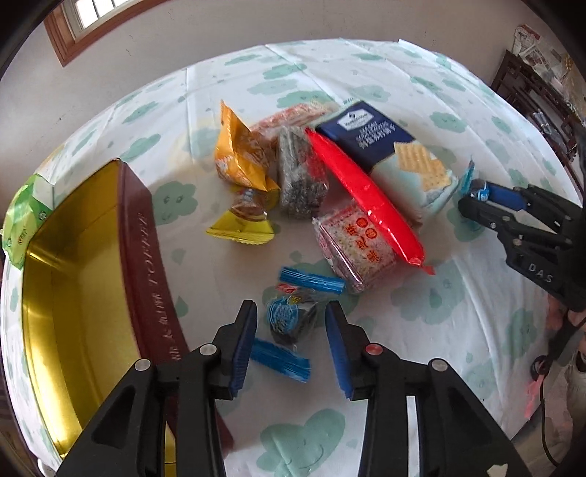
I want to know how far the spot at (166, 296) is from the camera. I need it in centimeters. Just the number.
13.4
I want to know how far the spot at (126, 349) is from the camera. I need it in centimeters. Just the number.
12.6
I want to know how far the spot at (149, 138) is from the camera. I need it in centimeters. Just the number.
21.4
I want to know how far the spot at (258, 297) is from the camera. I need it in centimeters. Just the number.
14.0
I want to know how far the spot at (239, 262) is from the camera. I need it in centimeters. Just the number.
14.9
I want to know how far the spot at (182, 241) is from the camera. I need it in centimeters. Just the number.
15.7
